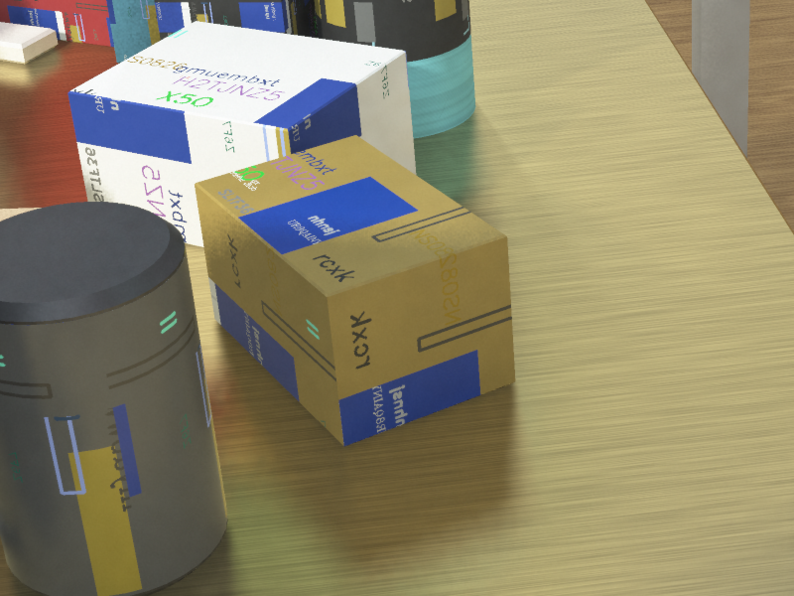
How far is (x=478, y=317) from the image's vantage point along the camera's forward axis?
0.623 meters

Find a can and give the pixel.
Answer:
(103,404)

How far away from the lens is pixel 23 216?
548mm

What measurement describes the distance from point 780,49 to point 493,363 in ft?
7.806

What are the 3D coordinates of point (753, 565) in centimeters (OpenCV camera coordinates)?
(11.1, 8.3, 54.0)

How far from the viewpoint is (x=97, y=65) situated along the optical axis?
975 millimetres

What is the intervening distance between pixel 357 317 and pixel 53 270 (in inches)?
4.81

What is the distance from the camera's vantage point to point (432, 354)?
0.619m

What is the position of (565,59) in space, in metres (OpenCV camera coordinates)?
(0.090, -0.128, 0.925)

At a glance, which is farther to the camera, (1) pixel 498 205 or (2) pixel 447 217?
(1) pixel 498 205

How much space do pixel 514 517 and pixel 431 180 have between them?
267 mm

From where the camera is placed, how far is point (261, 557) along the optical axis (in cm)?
56.4

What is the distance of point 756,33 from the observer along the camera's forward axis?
2.966m

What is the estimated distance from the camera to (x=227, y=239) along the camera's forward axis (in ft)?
2.166

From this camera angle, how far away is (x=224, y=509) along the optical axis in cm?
57.2

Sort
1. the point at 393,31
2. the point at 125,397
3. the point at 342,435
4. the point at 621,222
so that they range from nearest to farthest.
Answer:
the point at 125,397 < the point at 342,435 < the point at 621,222 < the point at 393,31

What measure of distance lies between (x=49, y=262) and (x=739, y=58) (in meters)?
1.754

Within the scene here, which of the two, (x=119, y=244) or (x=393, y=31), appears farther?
(x=393, y=31)
